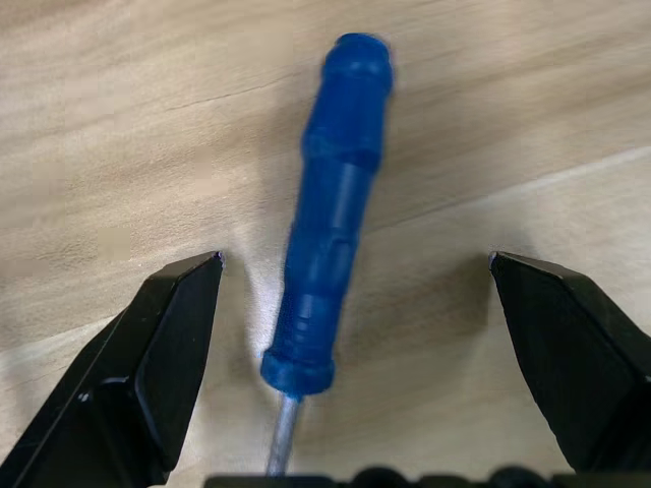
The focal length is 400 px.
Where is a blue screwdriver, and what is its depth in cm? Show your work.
Pixel: (332, 207)
Opposite edges: (286, 248), (353, 261)
Size in the image = √((353 - 286)² + (261 - 248)²) = 68 px
Physical size ≈ 1.6 cm
Depth = focal length · physical size / size in the image = 400 · 1.6 / 68 = 9.4 cm
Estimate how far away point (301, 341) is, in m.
0.092
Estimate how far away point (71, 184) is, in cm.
11.2
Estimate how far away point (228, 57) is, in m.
0.112
